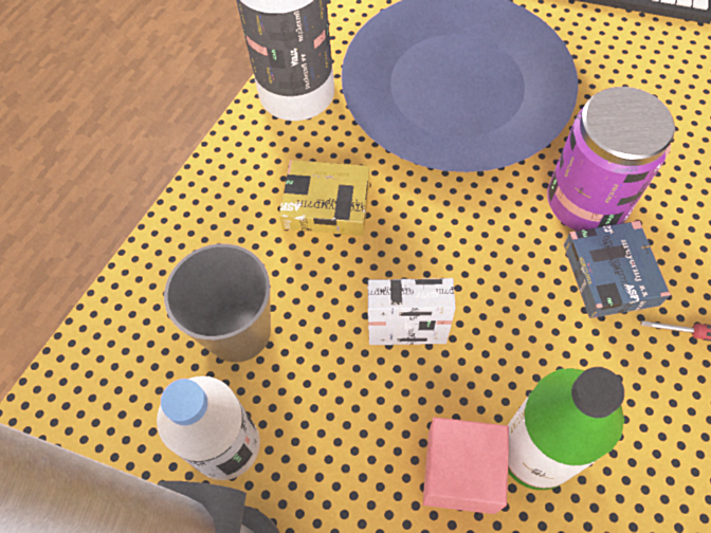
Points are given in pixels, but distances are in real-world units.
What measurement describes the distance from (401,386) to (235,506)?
24.0 cm

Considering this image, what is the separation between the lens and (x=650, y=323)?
2.071ft

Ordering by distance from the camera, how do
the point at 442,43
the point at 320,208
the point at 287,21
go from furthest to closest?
the point at 442,43, the point at 320,208, the point at 287,21

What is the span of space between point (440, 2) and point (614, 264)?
39.3 centimetres

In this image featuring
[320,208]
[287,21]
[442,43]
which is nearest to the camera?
[287,21]

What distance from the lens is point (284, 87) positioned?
71.6 centimetres

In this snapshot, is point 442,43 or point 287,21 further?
point 442,43

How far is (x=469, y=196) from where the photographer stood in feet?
2.336

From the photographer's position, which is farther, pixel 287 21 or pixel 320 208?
pixel 320 208

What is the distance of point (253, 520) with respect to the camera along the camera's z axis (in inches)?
21.29

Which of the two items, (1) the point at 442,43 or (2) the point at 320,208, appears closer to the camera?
(2) the point at 320,208

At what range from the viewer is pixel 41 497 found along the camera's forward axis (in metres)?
0.247

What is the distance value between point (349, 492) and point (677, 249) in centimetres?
40.5

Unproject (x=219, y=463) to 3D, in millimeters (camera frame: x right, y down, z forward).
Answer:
(-107, 155, 532)

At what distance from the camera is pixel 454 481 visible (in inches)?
20.61

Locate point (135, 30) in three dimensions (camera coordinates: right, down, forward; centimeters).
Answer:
(-56.5, -60.9, 175.0)

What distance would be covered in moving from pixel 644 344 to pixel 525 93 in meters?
0.313

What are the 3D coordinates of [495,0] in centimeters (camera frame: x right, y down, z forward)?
(17.0, -32.2, 81.3)

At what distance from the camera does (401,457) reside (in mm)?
593

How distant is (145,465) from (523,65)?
59.0cm

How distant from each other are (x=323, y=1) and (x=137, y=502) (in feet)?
1.645

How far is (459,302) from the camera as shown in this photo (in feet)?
2.157

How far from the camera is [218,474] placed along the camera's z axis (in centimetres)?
56.4
